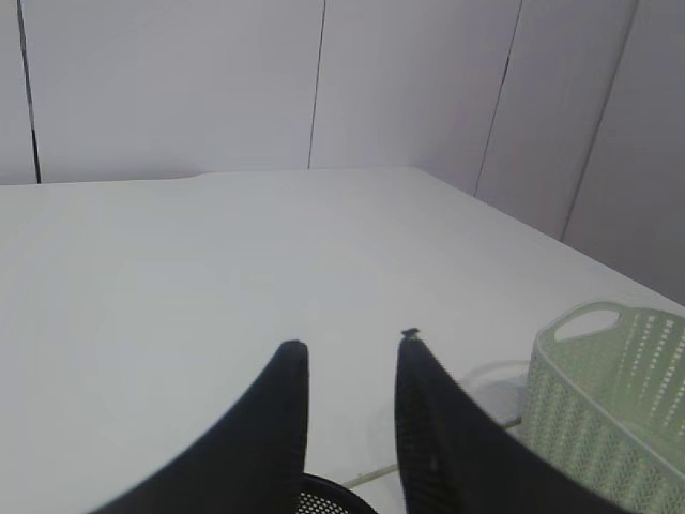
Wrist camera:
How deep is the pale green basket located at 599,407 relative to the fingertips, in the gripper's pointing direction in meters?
0.126
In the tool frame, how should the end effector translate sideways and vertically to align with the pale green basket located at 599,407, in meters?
0.130 right, 0.107 down
